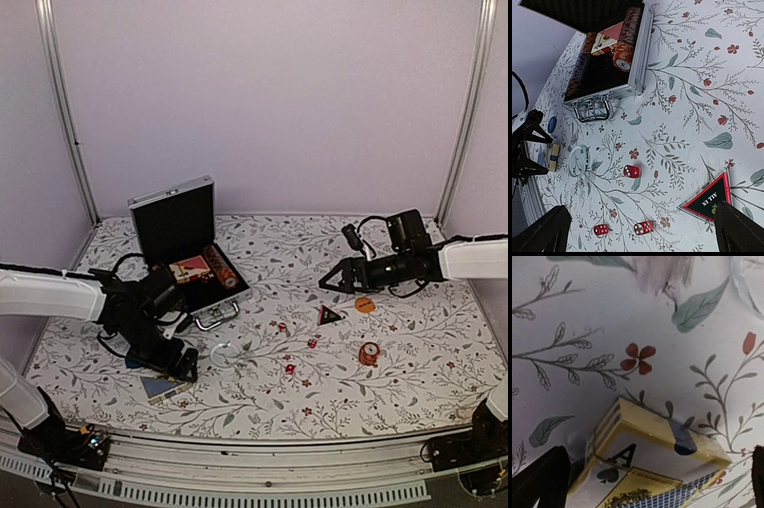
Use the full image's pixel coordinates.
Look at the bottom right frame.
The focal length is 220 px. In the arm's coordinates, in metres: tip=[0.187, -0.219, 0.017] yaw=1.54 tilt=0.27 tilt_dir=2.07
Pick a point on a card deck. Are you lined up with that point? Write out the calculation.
Card deck: at (648, 456)
Spot straight below the gripper: (660, 461)
Error right in the picture: about -0.006 m
Error up in the picture: about 0.010 m
Picture right, in the arm's axes = (cos(yaw), sin(yaw)) = (cos(1.54), sin(1.54)) = (0.031, 1.000)
Picture up, in the arm's axes = (-sin(yaw), cos(yaw)) = (-1.000, 0.031)
Move = error right * picture right + error up * picture up = -0.006 * (0.031, 1.000) + 0.010 * (-1.000, 0.031) = (-0.010, -0.006) m
Target = tip + move = (0.187, -0.219) + (-0.010, -0.006) = (0.177, -0.225) m
Distance to move = sqrt((-0.010)^2 + (-0.006)^2) = 0.012 m
Lined up (within 0.02 m)? 0.012 < 0.02, so yes
